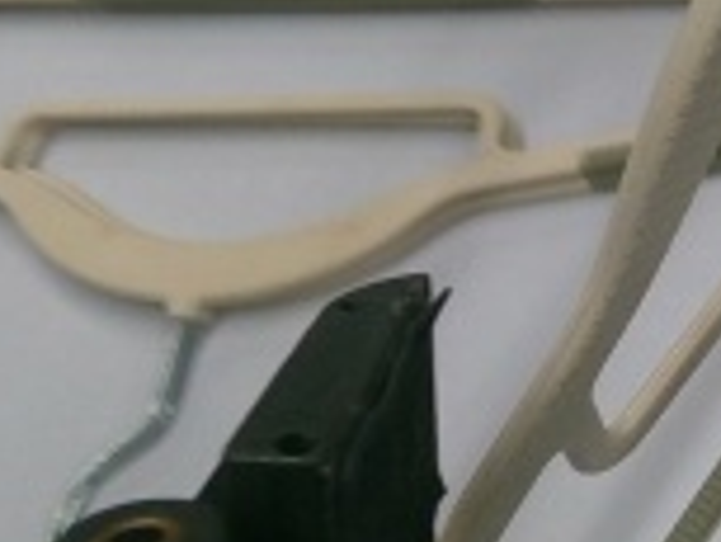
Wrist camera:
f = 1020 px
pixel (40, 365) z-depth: 11.4 in
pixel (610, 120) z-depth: 11.2 in
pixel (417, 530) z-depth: 3.7 in
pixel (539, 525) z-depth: 8.8 in
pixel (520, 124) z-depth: 11.5 in
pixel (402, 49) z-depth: 12.7 in
